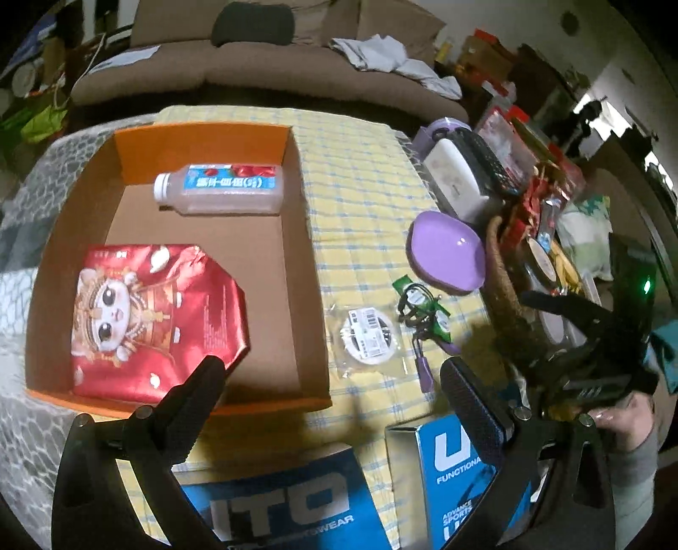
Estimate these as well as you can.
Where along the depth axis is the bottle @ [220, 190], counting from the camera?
about 26.4 centimetres
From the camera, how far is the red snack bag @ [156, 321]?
about 19.5 centimetres
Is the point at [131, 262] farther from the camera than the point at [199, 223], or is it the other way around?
the point at [199, 223]
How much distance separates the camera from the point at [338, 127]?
about 48.4 centimetres
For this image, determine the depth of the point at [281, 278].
about 28.3 centimetres
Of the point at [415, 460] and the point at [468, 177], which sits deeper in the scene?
the point at [468, 177]
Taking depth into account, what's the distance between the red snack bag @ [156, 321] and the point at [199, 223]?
about 13.8 centimetres
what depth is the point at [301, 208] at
about 22.8 centimetres
